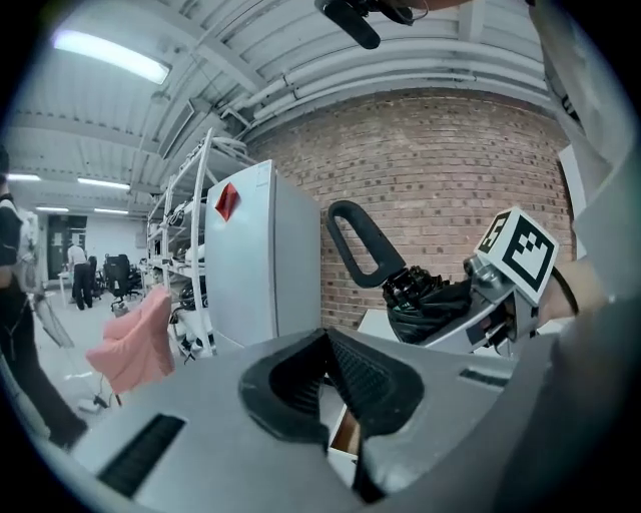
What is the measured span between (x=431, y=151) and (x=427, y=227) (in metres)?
0.557

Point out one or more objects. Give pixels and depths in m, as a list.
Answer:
- brick wall (442, 171): 0.782 m
- white cabinet (256, 260): 0.581 m

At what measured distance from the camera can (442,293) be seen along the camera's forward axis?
0.404ft

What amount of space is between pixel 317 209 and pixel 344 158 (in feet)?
1.568

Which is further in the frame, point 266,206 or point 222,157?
point 222,157

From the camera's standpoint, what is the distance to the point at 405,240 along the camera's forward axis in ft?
2.981

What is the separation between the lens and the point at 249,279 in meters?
0.600

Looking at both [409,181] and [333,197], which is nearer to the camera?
[409,181]

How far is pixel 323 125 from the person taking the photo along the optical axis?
1.120 meters

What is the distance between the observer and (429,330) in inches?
4.88

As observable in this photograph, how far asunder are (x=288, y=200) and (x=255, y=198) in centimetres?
16.7

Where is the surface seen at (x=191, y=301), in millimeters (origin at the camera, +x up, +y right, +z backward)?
(-418, -1179, -1089)

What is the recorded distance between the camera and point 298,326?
77.9 cm

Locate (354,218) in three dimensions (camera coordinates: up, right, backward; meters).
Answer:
(0.045, 0.039, -0.182)

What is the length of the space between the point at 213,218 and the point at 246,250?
0.337 metres

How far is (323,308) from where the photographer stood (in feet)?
3.761

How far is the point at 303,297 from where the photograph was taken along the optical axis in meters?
0.837

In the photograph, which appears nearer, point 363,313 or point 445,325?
point 445,325
